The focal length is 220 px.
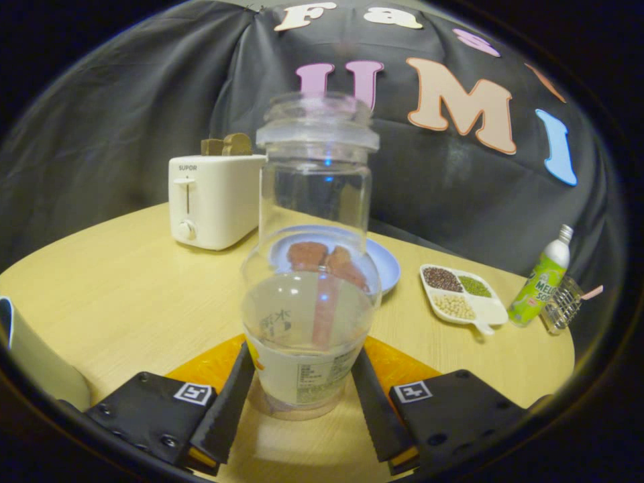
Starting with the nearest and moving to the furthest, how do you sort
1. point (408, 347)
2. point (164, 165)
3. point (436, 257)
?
point (408, 347) → point (436, 257) → point (164, 165)

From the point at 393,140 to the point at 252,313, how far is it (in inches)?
24.35

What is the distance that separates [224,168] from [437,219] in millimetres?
557

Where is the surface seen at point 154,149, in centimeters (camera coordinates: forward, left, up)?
(52.5, 56.6, 37.8)

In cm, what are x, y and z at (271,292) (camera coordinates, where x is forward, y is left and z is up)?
(7.8, 1.9, -2.2)

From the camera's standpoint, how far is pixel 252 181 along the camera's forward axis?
357 millimetres

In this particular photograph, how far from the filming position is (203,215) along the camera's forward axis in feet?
0.95

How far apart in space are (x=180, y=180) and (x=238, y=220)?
12.2 centimetres

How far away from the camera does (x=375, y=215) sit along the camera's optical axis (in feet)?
2.15

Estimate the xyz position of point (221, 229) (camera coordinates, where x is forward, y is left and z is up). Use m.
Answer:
(0.309, 0.153, 0.023)

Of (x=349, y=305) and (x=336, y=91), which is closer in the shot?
(x=349, y=305)

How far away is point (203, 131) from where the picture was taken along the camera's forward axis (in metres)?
0.69

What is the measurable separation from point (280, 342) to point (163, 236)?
1.334 feet

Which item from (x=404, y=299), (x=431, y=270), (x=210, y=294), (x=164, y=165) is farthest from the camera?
(x=164, y=165)

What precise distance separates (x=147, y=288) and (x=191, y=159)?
21.9 centimetres

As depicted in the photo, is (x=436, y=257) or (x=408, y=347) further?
(x=436, y=257)

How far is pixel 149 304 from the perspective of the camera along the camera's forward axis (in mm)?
184

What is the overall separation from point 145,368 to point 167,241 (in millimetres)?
292

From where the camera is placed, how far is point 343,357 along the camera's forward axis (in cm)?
8.4

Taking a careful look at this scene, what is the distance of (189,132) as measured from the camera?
0.63m

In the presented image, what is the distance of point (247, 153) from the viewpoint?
385 millimetres

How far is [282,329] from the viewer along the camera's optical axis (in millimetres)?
76

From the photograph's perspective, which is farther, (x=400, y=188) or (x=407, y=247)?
(x=400, y=188)
